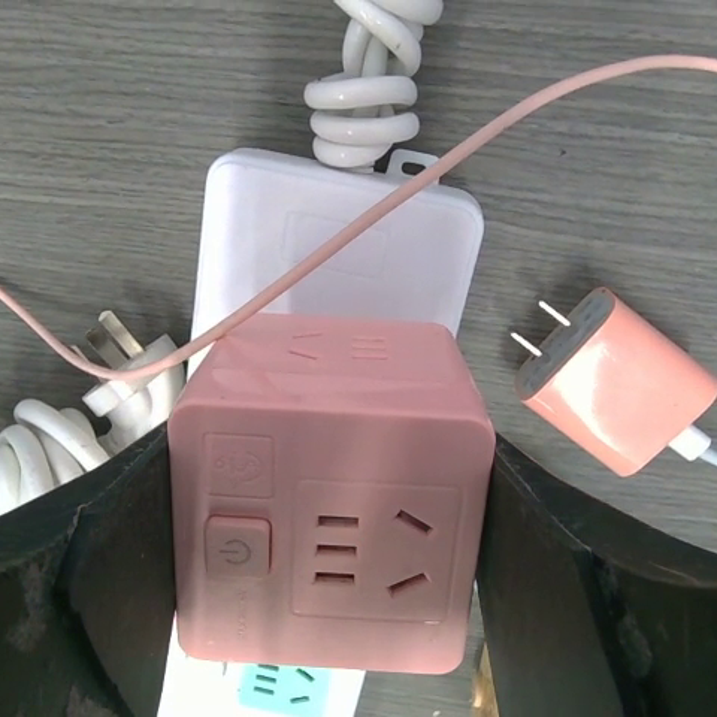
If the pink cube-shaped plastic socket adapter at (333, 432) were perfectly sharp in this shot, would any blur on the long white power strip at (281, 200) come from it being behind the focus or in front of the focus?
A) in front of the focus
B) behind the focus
B
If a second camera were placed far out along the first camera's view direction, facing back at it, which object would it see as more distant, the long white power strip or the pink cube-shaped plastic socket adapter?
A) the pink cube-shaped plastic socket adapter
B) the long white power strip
A
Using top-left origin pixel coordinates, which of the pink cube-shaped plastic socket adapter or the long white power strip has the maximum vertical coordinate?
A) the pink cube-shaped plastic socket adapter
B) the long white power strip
A
